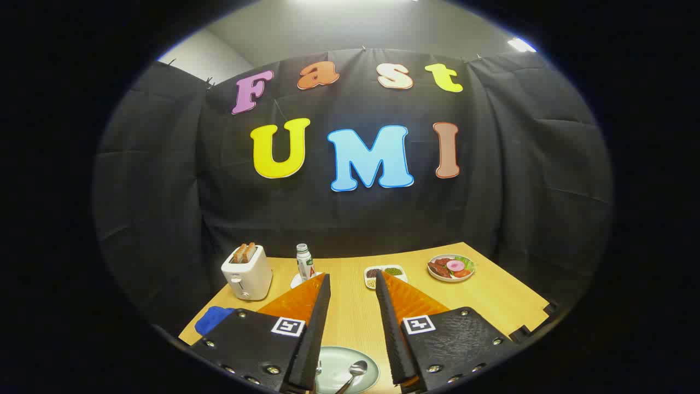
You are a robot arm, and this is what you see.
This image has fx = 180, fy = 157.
Taking depth into account, what's the distance between the white toaster seen at (247, 272) and the spot at (378, 186)? Answer: ~640 millimeters
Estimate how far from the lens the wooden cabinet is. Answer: There isn't a wooden cabinet in this view.
At which pixel can you see the small bottle, and how far away, in millimeters? Answer: (304, 263), 529 millimeters
